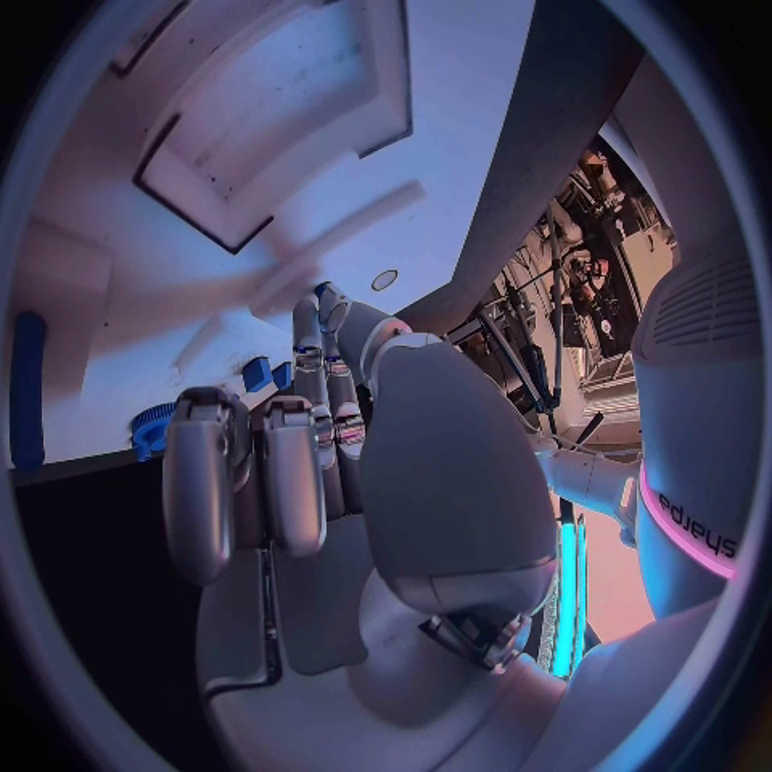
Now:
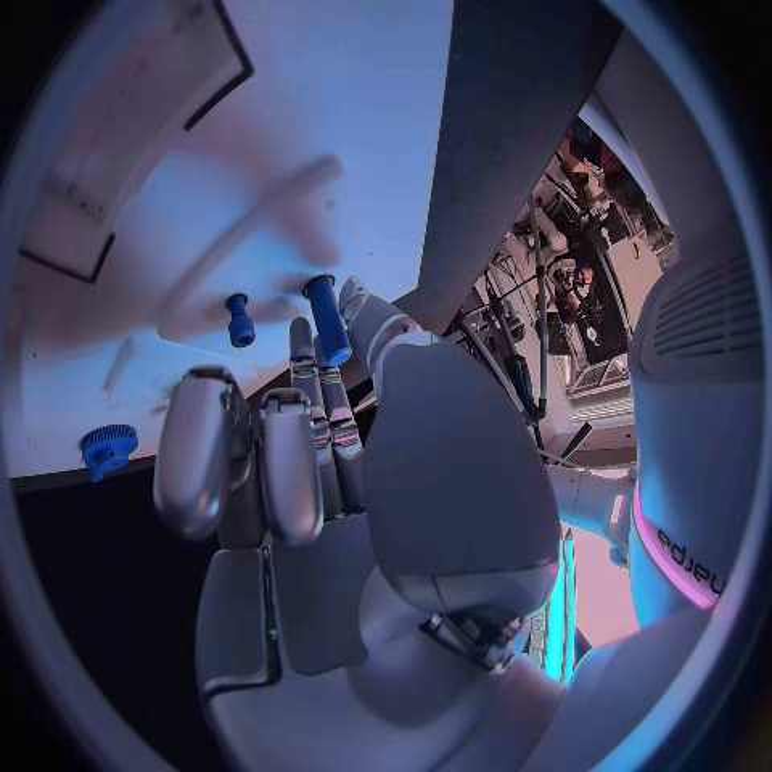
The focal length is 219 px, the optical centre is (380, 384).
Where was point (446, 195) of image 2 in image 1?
[485, 207]
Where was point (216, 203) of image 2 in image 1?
[332, 206]
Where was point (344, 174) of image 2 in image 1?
[426, 196]
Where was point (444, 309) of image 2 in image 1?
[467, 301]
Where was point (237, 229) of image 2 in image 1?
[342, 229]
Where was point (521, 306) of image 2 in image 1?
[536, 298]
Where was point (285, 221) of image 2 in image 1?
[377, 226]
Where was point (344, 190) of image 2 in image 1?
[421, 206]
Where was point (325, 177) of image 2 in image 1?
[411, 197]
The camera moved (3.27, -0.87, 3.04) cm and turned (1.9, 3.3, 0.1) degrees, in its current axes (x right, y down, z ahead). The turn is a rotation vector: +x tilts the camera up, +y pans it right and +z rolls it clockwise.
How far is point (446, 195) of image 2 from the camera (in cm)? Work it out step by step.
Same point in image 1: (485, 207)
Lens distortion: too large to triangulate
Estimated depth ≈ 12.2 cm
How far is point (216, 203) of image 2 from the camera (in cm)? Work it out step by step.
Same point in image 1: (332, 206)
Lens distortion: too large to triangulate
Estimated depth ≈ 5.5 cm
